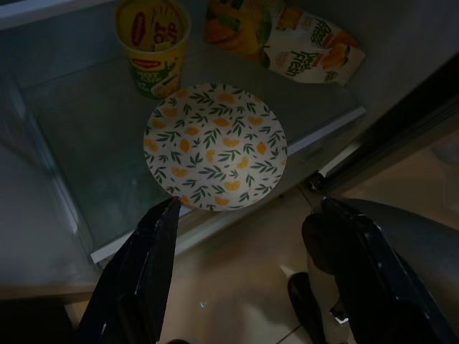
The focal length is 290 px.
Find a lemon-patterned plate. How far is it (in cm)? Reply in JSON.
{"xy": [216, 143], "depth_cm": 28.4}
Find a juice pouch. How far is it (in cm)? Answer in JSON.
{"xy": [292, 42], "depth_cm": 29.3}
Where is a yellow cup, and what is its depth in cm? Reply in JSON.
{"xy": [150, 25], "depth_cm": 24.5}
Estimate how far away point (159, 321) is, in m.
0.080
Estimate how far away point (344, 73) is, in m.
0.332
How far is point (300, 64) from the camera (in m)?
0.314
